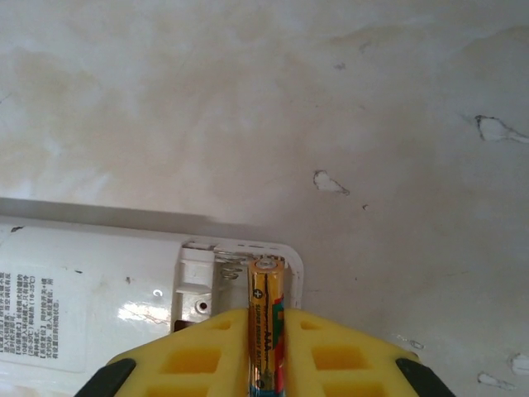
Should the jaws be shifted right to match up with the remote at (92, 285)?
No.
where's the held battery at (266, 282) from the tool tip, lateral vertical and depth
Reply in plain English.
It needs 0 mm to the left, 16 mm up and 1 mm back.
What forward advance puts the fingertips level with the remote at (92, 285)? Reply in plain English.
7 mm from the fingertips.
